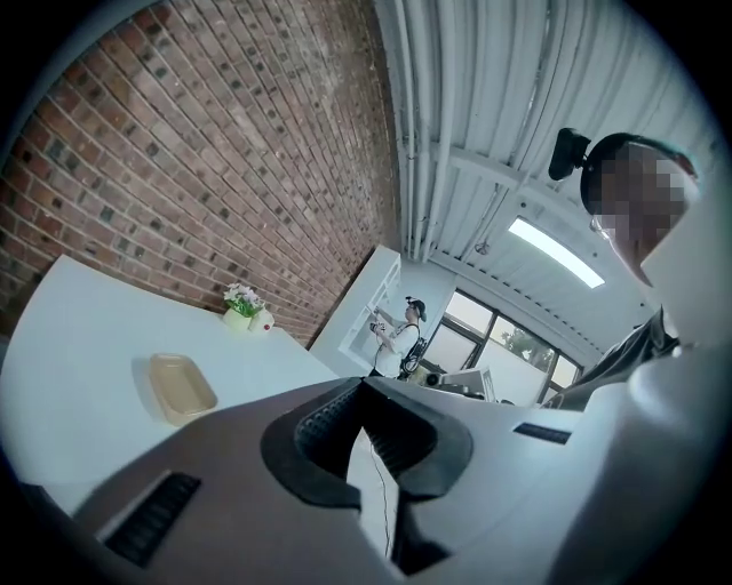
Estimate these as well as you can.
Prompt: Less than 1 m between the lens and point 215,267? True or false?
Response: true

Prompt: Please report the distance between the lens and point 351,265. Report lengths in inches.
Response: The camera is 62 in from point 351,265.

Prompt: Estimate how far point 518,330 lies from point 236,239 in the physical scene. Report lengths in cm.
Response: Approximately 367 cm.

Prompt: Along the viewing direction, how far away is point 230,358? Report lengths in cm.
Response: About 46 cm.

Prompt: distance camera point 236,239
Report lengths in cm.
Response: It's 60 cm away.

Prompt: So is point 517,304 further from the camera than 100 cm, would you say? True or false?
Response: true

